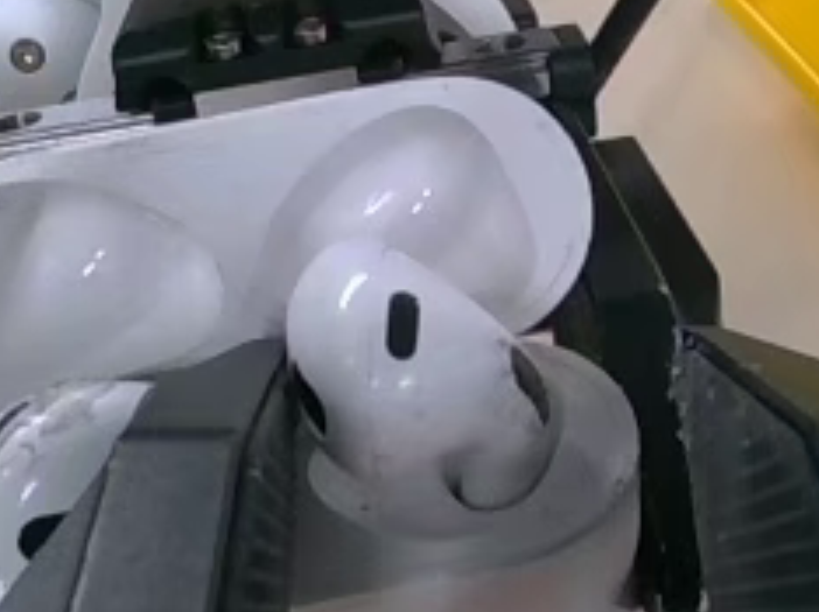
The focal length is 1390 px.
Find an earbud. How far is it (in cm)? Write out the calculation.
Position in the image: (425, 400)
Edges: (395, 254), (450, 528)
Apparent size = sqrt((450 - 395)^2 + (528 - 254)^2) = 279 px
Actual size: about 2.1 cm
Depth = focal length * actual size / apparent size = 1390 * 2.1 / 279 = 10.5 cm
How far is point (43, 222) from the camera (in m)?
0.125
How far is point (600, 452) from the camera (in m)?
0.111
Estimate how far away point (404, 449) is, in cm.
10.1
